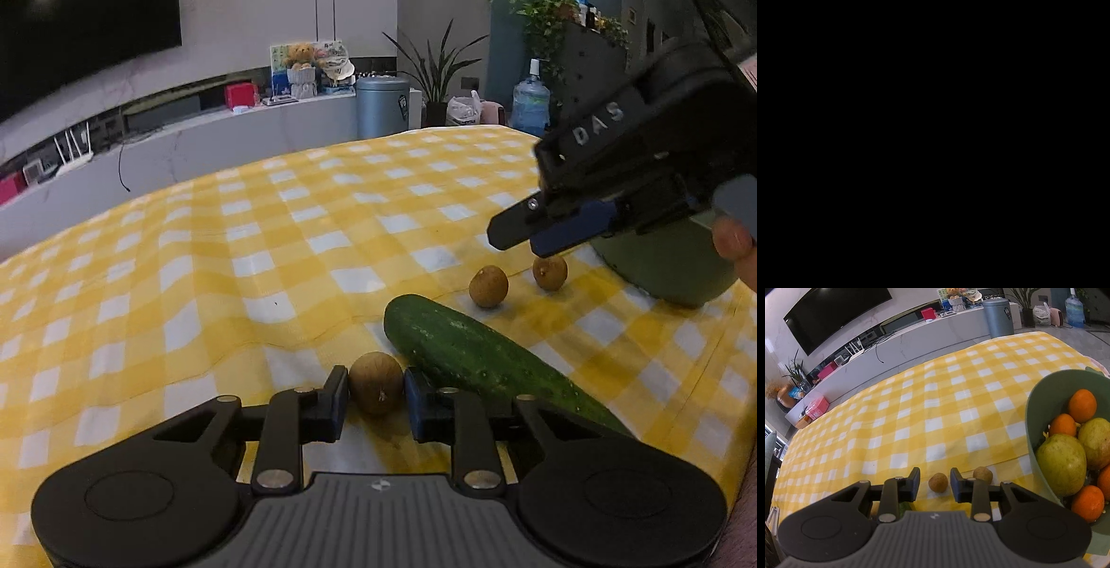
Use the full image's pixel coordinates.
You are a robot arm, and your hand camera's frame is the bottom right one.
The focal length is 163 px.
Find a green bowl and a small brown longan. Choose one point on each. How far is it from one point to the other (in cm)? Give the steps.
Green bowl: at (1031, 417), depth ≈ 13.6 cm
Small brown longan: at (938, 482), depth ≈ 18.4 cm
Gap across the image ≈ 11.5 cm
Depth gap = 18.4 − 13.6 = 4.8 cm
Straight-line distance = √(gap across the image² + depth gap²) = √(11.5² + 4.8²) = 12.5 cm
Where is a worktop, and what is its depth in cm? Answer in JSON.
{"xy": [916, 408], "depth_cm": 31.2}
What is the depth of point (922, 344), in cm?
137.9
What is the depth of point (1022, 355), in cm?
30.9
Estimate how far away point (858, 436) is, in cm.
31.0
